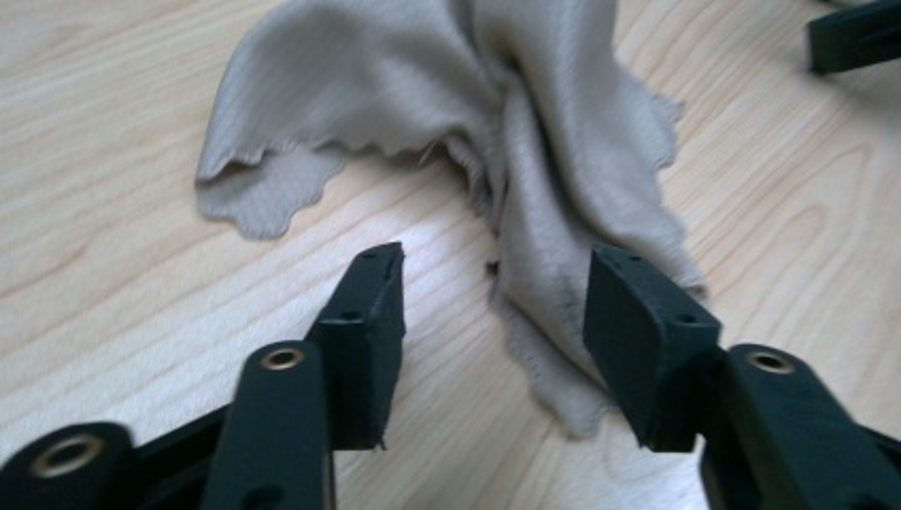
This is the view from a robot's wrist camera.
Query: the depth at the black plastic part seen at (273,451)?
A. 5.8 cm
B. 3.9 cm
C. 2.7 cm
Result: A.
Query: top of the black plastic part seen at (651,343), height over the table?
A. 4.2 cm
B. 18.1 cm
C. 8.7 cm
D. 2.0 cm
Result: A.
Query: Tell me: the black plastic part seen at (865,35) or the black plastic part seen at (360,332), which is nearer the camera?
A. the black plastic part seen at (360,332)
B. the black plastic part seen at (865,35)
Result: A.
